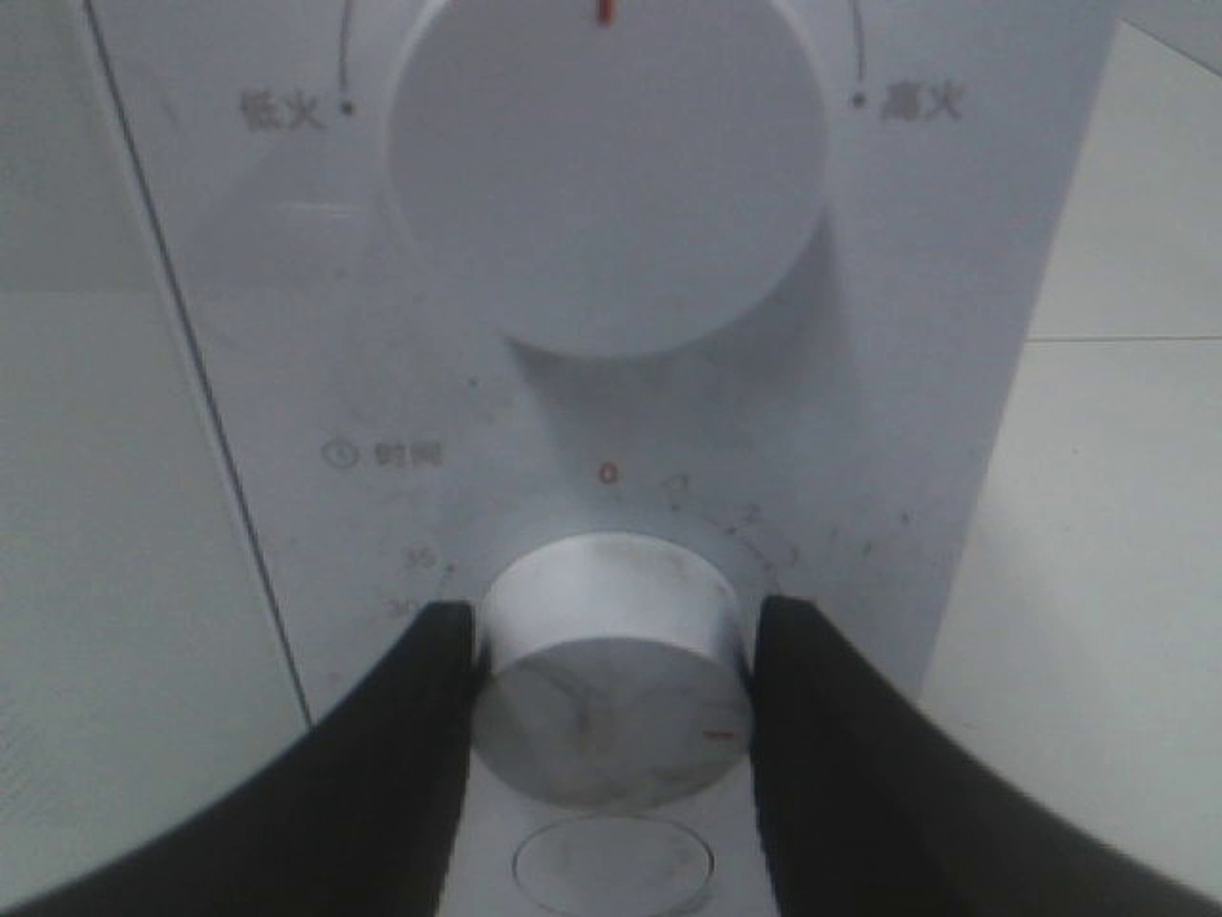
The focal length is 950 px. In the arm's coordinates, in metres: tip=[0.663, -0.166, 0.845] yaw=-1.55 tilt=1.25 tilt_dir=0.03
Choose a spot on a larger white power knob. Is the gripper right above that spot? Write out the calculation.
Larger white power knob: pixel (608, 172)
Where the gripper would land: (611, 668)
Error right in the picture ≈ -0.001 m
Error up in the picture ≈ 0.004 m
Picture right, in the arm's axes = (cos(yaw), sin(yaw)) = (cos(-1.55), sin(-1.55)) = (0.021, -1.000)
Picture up, in the arm's axes = (-sin(yaw), cos(yaw)) = (1.000, 0.021)
Move = error right × picture right + error up × picture up = -0.001 × (0.021, -1.000) + 0.004 × (1.000, 0.021) = (0.004, 0.001) m
Target = tip + move = (0.663, -0.166) + (0.004, 0.001) = (0.667, -0.165) m
Length of the move = √(0.004² + 0.001²) = 0.004 m
Lined up (within 0.02 m)? 0.004 < 0.02, so yes
